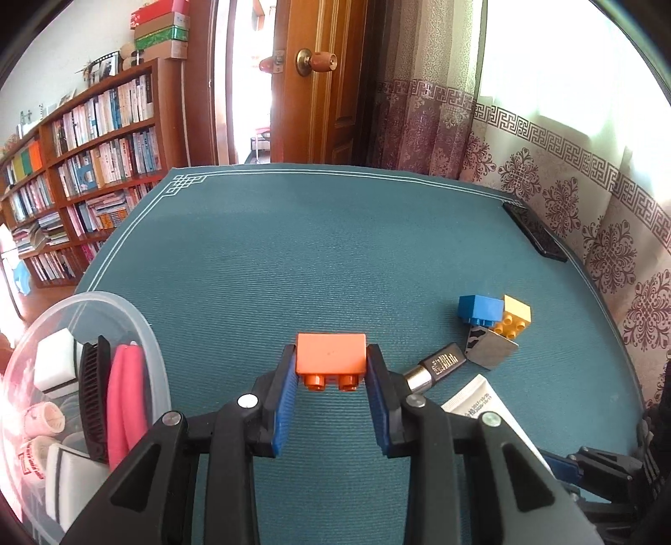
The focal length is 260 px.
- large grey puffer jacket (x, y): large grey puffer jacket not found
- wooden door pixel: (315,84)
- orange brick pixel: (330,356)
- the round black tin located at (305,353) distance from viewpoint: round black tin not visible
